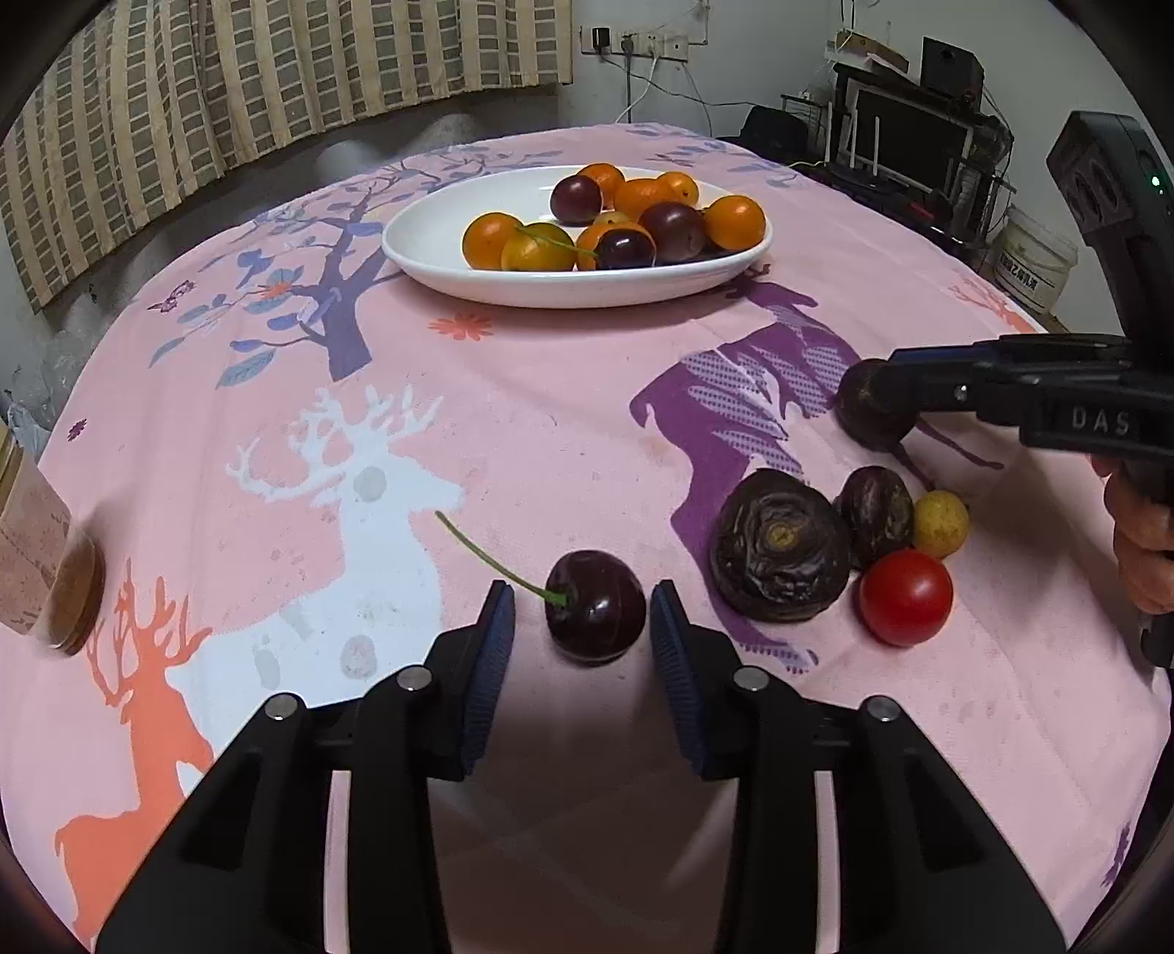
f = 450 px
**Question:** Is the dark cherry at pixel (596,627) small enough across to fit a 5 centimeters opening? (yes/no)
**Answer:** yes

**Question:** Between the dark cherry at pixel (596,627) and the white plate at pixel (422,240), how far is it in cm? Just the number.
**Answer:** 28

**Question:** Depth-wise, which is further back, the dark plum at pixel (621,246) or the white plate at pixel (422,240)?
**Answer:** white plate

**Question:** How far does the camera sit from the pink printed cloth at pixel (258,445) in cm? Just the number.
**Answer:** 17

